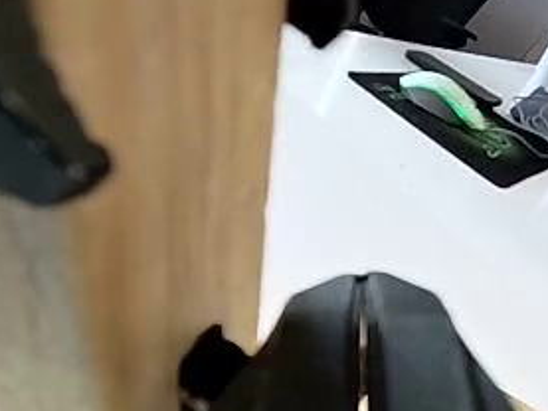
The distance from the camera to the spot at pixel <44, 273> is 70 mm.
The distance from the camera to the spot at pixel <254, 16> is 76 mm.
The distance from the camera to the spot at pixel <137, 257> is 74 mm.
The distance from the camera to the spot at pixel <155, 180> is 72 mm.
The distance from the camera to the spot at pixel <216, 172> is 81 mm.
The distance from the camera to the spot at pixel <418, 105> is 749 mm.
